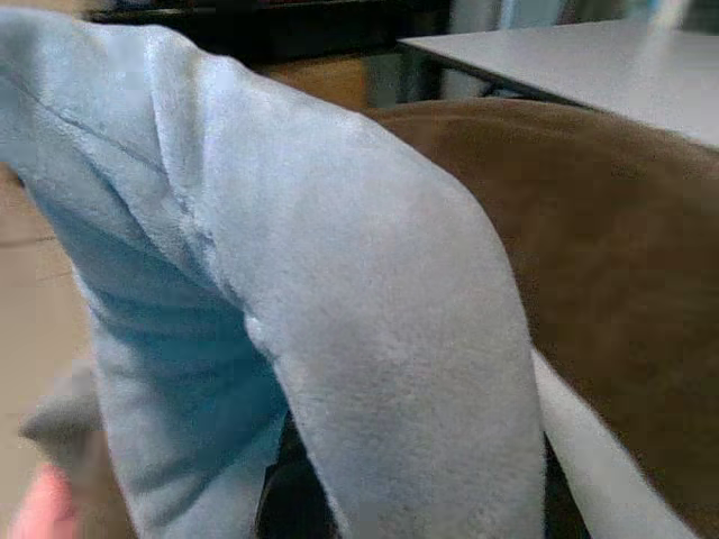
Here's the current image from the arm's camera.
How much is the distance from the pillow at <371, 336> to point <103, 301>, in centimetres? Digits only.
7.9

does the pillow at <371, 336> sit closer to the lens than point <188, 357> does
Yes.

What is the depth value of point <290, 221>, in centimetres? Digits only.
6.3

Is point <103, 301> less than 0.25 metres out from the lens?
Yes.

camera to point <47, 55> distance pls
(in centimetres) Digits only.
8.3

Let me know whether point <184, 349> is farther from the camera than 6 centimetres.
Yes.

